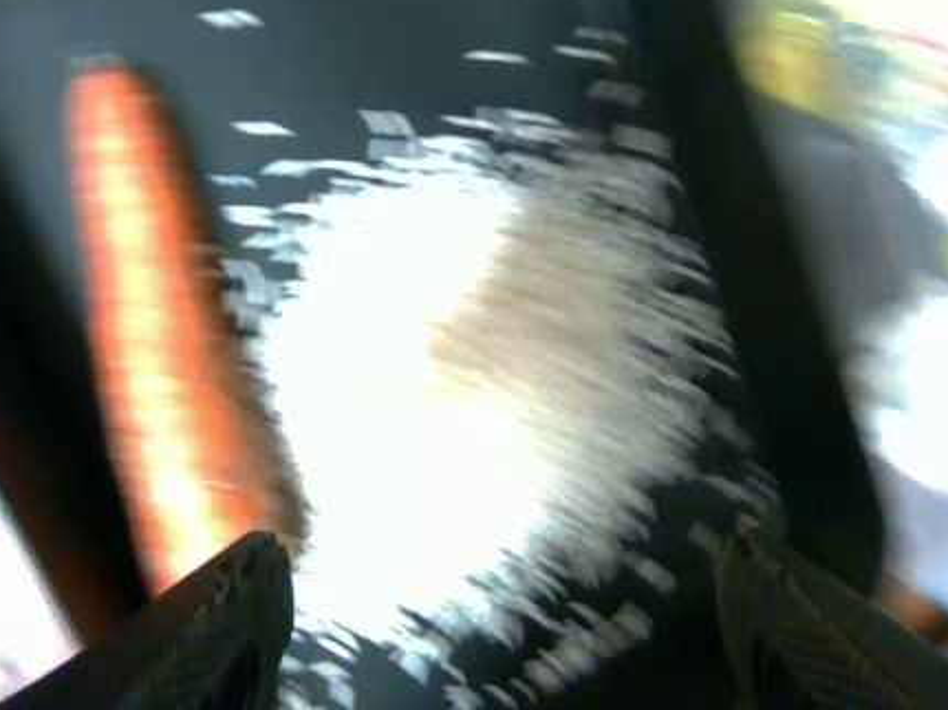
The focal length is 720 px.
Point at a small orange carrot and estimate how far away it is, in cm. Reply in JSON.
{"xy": [188, 431], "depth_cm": 15.9}
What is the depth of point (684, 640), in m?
0.226
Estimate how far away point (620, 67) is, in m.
0.207
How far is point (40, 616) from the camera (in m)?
0.169
